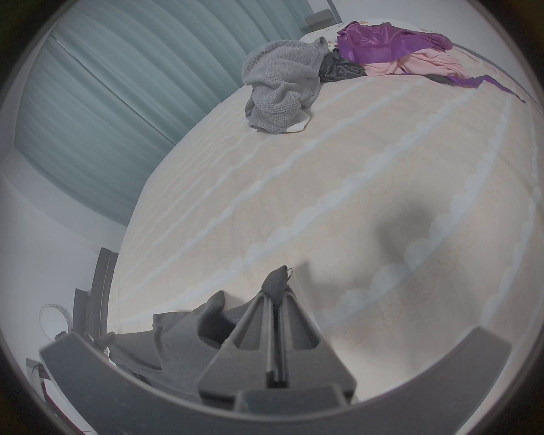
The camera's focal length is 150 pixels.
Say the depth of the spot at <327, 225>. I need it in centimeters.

I'd say 11.7 centimeters.

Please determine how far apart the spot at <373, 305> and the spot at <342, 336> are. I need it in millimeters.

~30 millimeters

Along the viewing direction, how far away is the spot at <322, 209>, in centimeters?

It's roughly 12.5 centimeters from the lens.

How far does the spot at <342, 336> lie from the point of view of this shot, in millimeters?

Roughly 76 millimeters from the viewpoint.

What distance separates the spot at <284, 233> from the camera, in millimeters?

Close to 133 millimeters.

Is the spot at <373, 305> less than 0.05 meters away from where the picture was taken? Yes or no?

no

